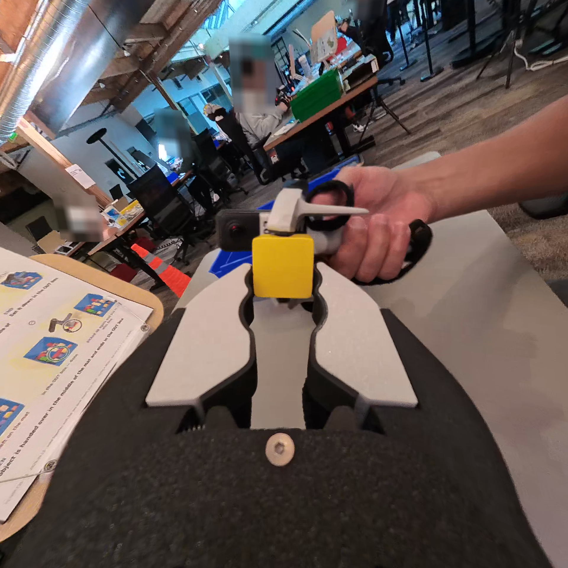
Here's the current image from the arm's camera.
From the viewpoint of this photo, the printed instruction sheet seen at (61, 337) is 35.6 cm away.
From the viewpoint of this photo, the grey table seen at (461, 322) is 27.4 cm away.
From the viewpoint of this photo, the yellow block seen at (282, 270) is 11.6 cm away.
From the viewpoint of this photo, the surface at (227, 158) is 442.2 cm away.
